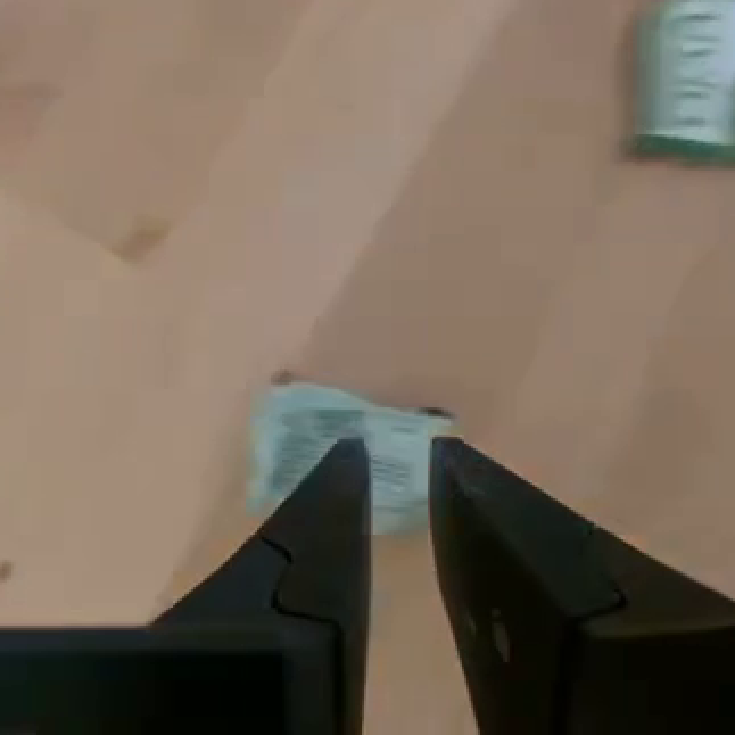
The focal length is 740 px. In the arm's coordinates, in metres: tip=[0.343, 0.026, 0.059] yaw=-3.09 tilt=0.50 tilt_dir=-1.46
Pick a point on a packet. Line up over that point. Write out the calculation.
Packet: at (708, 67)
Where the gripper would land: (379, 455)
Gap right in the image ≈ 0.080 m
Gap up in the image ≈ 0.092 m
Image right, in the arm's axes = (cos(yaw), sin(yaw)) = (cos(-3.09), sin(-3.09)) = (-0.999, -0.052)
Image up, in the arm's axes = (-sin(yaw), cos(yaw)) = (0.052, -0.999)
Move = gap right * image right + gap up * image up = 0.080 * (-0.999, -0.052) + 0.092 * (0.052, -0.999) = (-0.075, -0.096) m
Goal = tip + move = (0.343, 0.026) + (-0.075, -0.096) = (0.268, -0.070) m
Length of the move = sqrt((-0.075)^2 + (-0.096)^2) = 0.122 m
Lined up already (within 0.02 m)? 0.122 >= 0.02, so no
